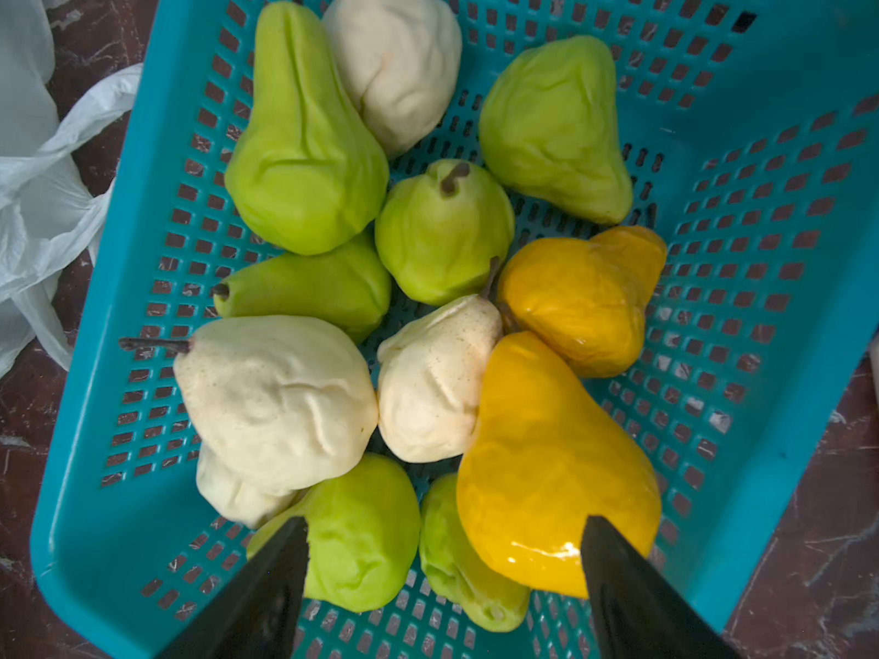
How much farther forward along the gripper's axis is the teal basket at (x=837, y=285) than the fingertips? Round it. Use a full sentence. To be level with the teal basket at (x=837, y=285), the gripper must still advance 0.04 m.
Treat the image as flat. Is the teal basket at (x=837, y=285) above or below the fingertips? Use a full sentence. The teal basket at (x=837, y=285) appears above the fingertips in the image.
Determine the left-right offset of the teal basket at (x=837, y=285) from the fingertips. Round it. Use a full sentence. The lateral offset of the teal basket at (x=837, y=285) from the gripper fingertips is 0.12 m right.
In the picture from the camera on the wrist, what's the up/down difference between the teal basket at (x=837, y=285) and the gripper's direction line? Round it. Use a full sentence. From the hand camera's perspective, the teal basket at (x=837, y=285) is offset from the gripper centerline by 0.05 m up.
